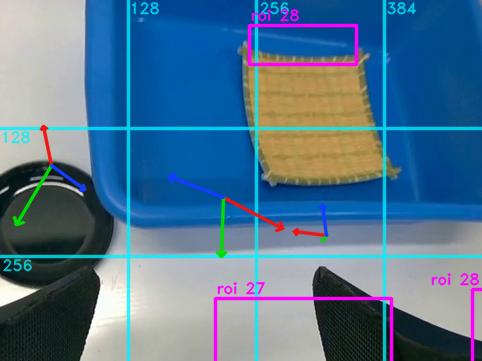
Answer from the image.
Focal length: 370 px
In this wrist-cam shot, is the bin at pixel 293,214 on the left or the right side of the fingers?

right

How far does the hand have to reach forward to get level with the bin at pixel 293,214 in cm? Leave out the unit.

15.7

